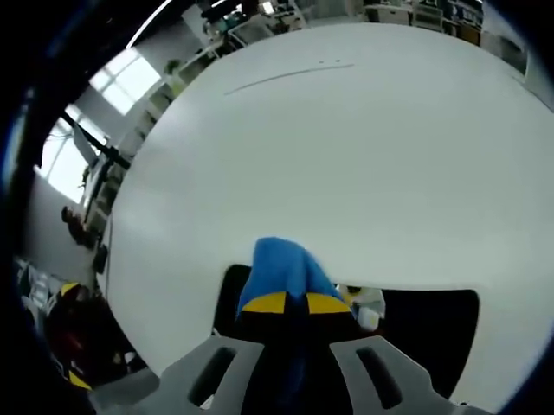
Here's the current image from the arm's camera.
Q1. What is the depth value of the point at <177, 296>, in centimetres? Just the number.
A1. 17.8

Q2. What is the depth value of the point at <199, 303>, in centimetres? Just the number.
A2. 16.4

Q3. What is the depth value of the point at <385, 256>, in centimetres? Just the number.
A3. 12.4

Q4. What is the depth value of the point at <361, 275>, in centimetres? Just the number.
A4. 12.6

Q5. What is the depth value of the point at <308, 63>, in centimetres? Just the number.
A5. 29.5

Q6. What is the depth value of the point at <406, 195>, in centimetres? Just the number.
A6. 13.5

